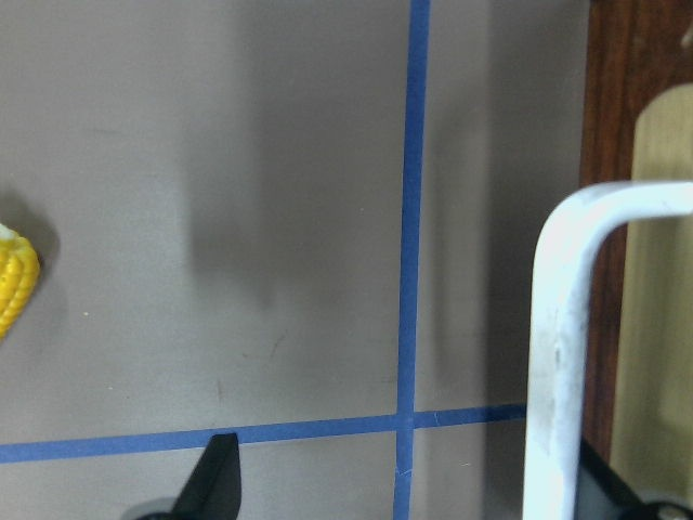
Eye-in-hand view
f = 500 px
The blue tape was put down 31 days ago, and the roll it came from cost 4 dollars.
Need to know if the point at [495, 246] is further from the camera than the white handle at pixel [563, 325].
yes

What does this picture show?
A grey surface marked with crossing strips of blue tape, with part of a yellow corn cob at the left edge, a curved white bar at the right in front of a brown wooden edge, and dark gripper parts at the bottom.

What is the direct line distance between the point at [562, 405] and the white handle at pixel [563, 325]? Tell me briefly.
About 22 mm apart.

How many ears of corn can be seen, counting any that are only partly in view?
Just one

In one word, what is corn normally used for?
Eating

Any idea how far the point at [416, 56] is from the point at [459, 413]? Tell me briefly.
Straight line: 195 mm.

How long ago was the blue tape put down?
31 days ago

